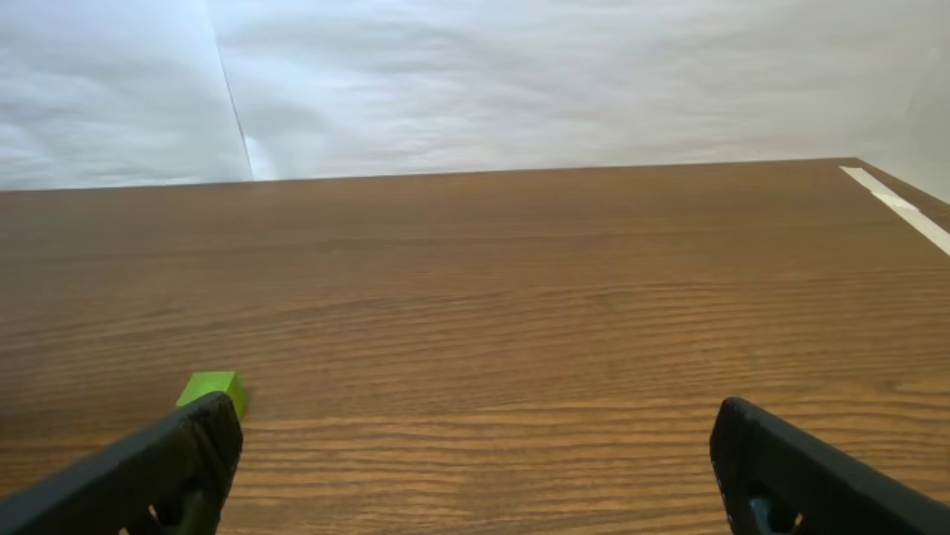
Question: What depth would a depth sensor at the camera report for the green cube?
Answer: 30.4 centimetres

